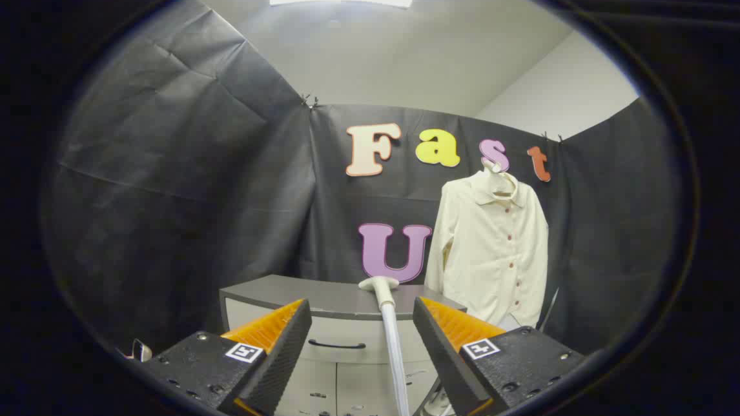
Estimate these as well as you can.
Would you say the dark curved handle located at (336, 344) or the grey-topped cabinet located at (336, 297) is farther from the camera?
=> the grey-topped cabinet
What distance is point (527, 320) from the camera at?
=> 17.1 inches
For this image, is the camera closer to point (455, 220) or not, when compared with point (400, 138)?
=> yes
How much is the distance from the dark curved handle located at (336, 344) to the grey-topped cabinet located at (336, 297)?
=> 5.2 inches
